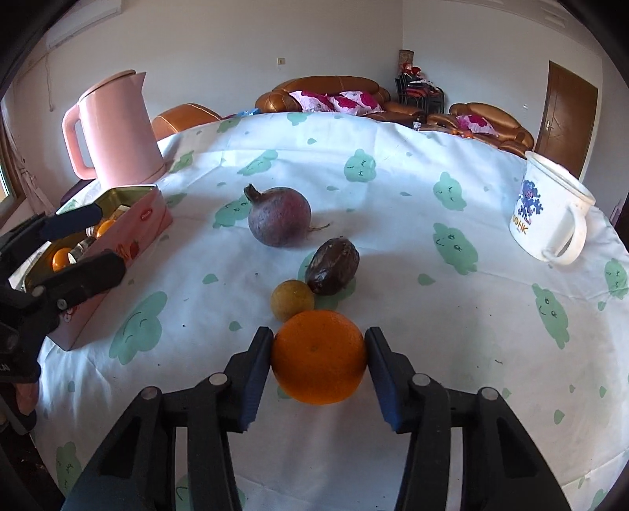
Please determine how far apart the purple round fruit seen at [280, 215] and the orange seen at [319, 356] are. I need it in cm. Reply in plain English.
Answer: That's roughly 10.8cm.
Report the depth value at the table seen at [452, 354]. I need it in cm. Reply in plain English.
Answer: The table seen at [452, 354] sits about 12.7cm away.
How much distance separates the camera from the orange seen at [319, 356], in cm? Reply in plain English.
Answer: About 9.8cm.
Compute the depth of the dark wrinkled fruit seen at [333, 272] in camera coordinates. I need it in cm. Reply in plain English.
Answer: Depth: 14.2cm.
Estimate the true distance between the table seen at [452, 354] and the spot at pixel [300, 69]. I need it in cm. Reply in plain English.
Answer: Around 323.6cm, point to point.
